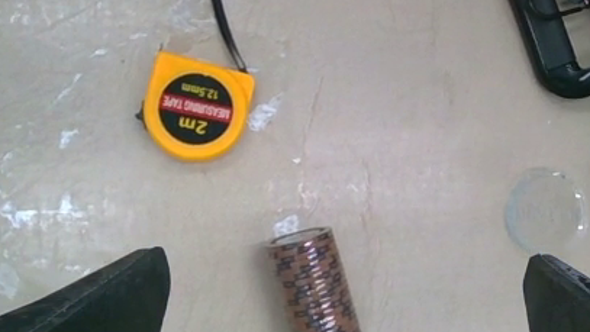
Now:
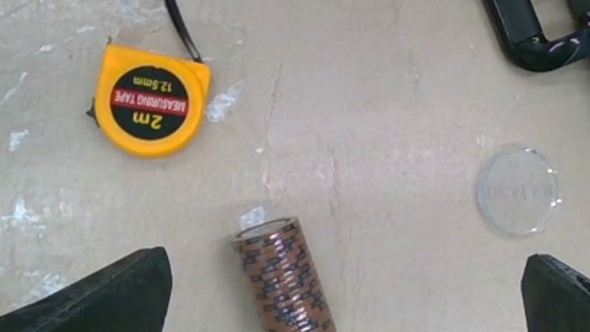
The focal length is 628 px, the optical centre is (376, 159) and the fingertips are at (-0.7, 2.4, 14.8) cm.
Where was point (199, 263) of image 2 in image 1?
[232, 266]
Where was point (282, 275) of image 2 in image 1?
[313, 282]
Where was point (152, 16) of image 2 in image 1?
[202, 27]
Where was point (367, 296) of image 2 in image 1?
[394, 308]
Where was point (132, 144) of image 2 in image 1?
[176, 147]
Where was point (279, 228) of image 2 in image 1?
[313, 236]
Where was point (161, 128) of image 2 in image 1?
[205, 134]
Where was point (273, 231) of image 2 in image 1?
[307, 239]
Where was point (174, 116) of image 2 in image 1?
[218, 123]
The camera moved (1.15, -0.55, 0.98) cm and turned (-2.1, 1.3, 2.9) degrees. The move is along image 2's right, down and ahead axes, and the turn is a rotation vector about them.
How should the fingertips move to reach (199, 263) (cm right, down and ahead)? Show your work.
Match in image 1: (232, 266)
Lens distortion: small
Corrected for the turn = (232, 266) rotated by (2.1, -1.3, -2.9) degrees = (223, 250)
Parallax in x = 223 − 199 = 24 px
Pixels from centre = 223 − 376 = -153 px
Depth = (focal length × move right − pixels from centre × move ahead) ÷ parallax = (628 × 1.15 − (-153) × 0.98) ÷ 24 = (722.2 − (-149.94)) ÷ 24 = 872.14 ÷ 24 = 36.3 cm
Right of the camera = (x − centre x) × depth ÷ focal length = (199 − 376) × 36.3 ÷ 628 = -10.2 cm
Down from the camera = (y − centre y) × depth ÷ focal length = (263 − 159) × 36.3 ÷ 628 = 6.0 cm
Offset = (right, down, depth) − fingertips = (-10.2, 6.0, 36.3) − (-0.7, 2.4, 14.8) = (-9.5, 3.6, 21.5) cm
If I closed now, would that point be between the fingertips? no
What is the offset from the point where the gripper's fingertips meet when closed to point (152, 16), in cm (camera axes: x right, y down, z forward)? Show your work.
Match in image 1: (202, 27)
Lens distortion: small
Corrected for the turn = (202, 27) rotated by (2.1, -1.3, -2.9) degrees = (178, 11)
Parallax in x = 178 − 152 = 26 px
Pixels from centre = 178 − 376 = -198 px
Depth = (focal length × move right − pixels from centre × move ahead) ÷ parallax = (628 × 1.15 − (-198) × 0.98) ÷ 26 = (722.2 − (-194.04)) ÷ 26 = 916.24 ÷ 26 = 35.2 cm
Right of the camera = (x − centre x) × depth ÷ focal length = (152 − 376) × 35.2 ÷ 628 = -12.6 cm
Down from the camera = (y − centre y) × depth ÷ focal length = (16 − 159) × 35.2 ÷ 628 = -8.0 cm
Offset = (right, down, depth) − fingertips = (-12.6, -8.0, 35.2) − (-0.7, 2.4, 14.8) = (-11.9, -10.4, 20.4) cm
If I closed now, would that point be between the fingertips? no
